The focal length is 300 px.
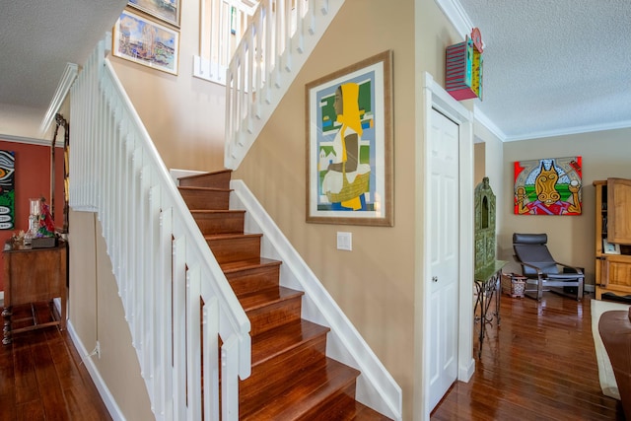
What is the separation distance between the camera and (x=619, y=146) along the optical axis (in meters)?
4.86

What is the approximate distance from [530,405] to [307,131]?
98.0 inches

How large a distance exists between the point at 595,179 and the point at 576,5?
4.17 meters

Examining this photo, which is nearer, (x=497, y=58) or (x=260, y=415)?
(x=260, y=415)

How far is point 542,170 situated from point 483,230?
3277 millimetres

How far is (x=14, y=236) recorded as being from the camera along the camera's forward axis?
3652 mm

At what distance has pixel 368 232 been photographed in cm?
187

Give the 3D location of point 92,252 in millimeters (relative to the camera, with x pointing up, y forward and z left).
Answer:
(-349, 2445, 1839)

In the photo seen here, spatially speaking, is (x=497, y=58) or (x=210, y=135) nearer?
(x=497, y=58)

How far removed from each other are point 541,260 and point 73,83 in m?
6.68

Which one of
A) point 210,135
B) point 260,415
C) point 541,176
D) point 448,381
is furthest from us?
point 541,176

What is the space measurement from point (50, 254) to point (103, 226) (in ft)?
6.23

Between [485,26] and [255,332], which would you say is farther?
[485,26]

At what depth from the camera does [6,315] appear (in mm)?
2961

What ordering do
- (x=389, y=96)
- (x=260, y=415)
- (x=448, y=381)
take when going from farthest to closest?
(x=448, y=381), (x=389, y=96), (x=260, y=415)

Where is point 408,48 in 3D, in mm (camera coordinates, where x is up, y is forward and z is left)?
(918, 1686, -529)

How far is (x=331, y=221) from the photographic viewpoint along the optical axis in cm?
204

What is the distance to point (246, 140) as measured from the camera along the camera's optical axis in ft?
8.69

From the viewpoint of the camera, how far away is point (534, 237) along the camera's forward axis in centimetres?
520

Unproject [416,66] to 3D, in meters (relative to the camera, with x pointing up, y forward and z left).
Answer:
(0.81, 1.67, -0.57)

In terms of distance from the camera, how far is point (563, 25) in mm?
2340

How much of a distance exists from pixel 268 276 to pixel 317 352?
25.4 inches

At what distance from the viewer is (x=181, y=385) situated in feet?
3.88
